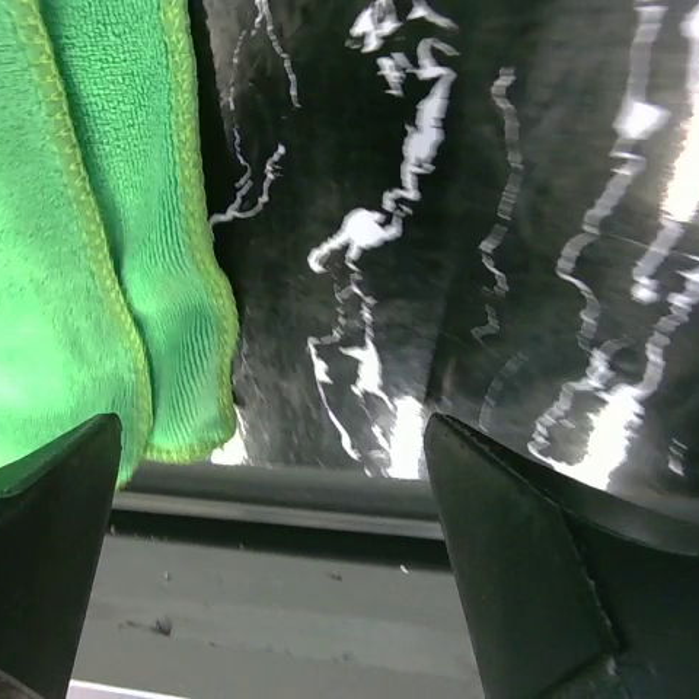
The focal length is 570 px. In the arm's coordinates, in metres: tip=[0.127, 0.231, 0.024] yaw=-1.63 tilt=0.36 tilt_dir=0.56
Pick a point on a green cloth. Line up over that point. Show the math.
Green cloth: pixel (15, 280)
Where the gripper would land: (284, 393)
Error right in the image ~ -0.070 m
Error up in the image ~ 0.034 m
Image right, in the arm's axes = (cos(yaw), sin(yaw)) = (cos(-1.63), sin(-1.63)) = (-0.059, -0.998)
Image up, in the arm's axes = (-sin(yaw), cos(yaw)) = (0.998, -0.059)
Move = error right * image right + error up * image up = -0.070 * (-0.059, -0.998) + 0.034 * (0.998, -0.059) = (0.038, 0.068) m
Target = tip + move = (0.127, 0.231) + (0.038, 0.068) = (0.165, 0.299) m
Length of the move = sqrt(0.038**2 + 0.068**2) = 0.078 m
Already lined up (within 0.02 m)? 0.078 >= 0.02, so no
